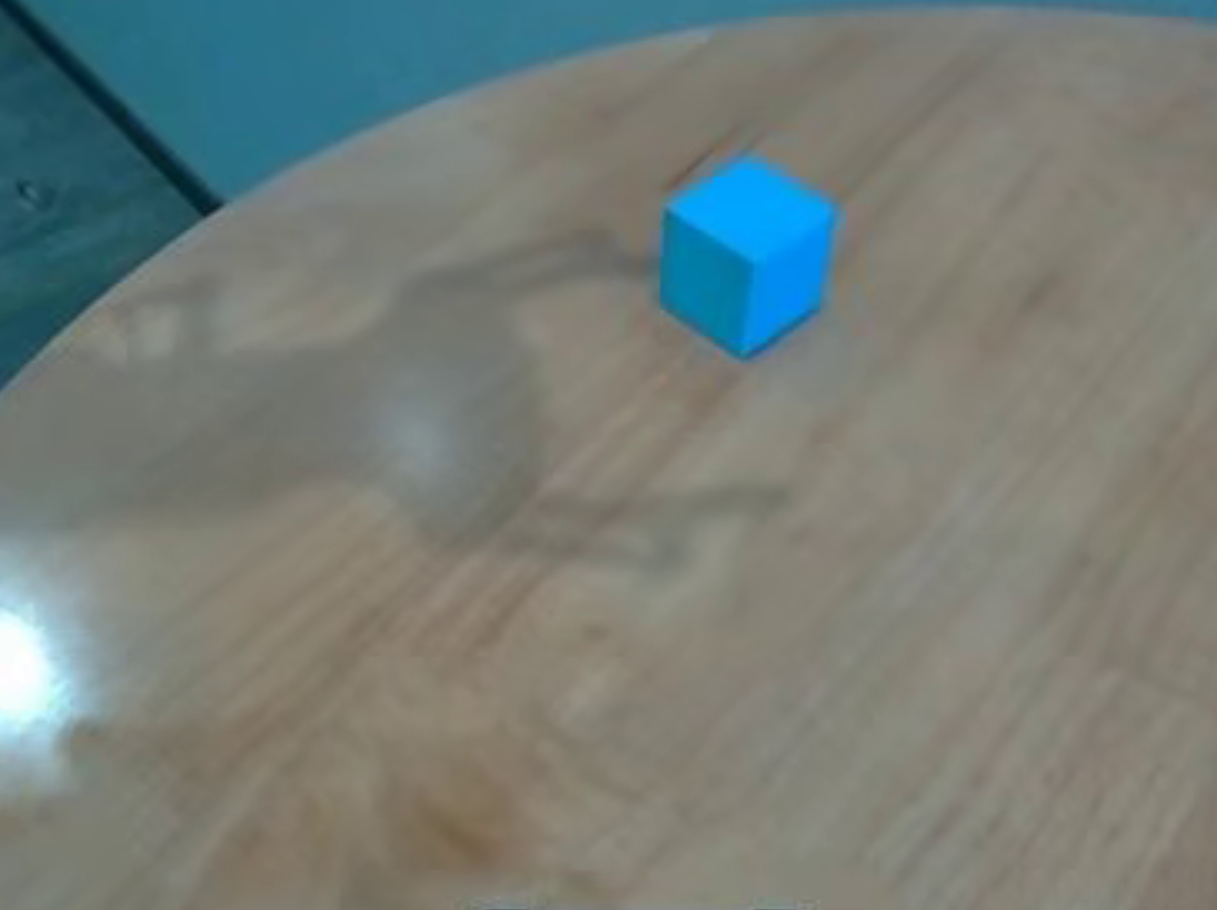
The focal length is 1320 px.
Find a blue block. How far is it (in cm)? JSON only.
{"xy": [748, 235], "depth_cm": 31.1}
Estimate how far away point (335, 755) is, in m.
0.26
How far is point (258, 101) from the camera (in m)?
1.28
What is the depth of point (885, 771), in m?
0.26
